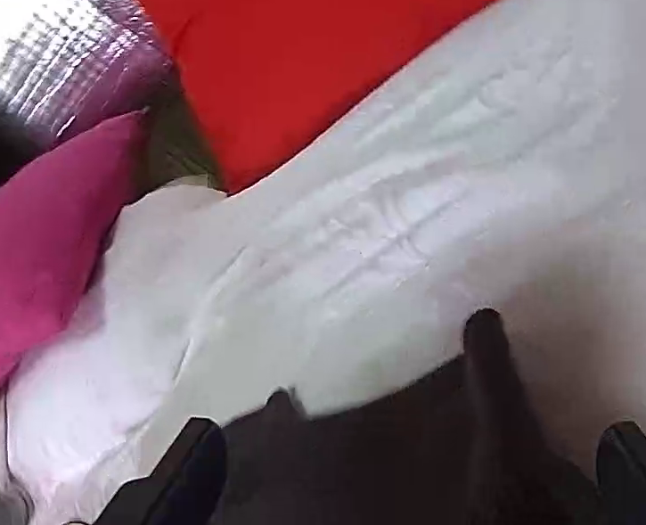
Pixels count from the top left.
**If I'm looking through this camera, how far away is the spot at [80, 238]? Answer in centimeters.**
56.5

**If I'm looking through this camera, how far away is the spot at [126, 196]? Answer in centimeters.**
65.2

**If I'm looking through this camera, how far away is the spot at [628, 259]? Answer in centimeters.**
20.6

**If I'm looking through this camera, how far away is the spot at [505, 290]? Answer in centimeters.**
24.7

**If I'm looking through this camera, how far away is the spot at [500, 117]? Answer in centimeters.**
31.7

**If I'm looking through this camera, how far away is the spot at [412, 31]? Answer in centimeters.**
48.3

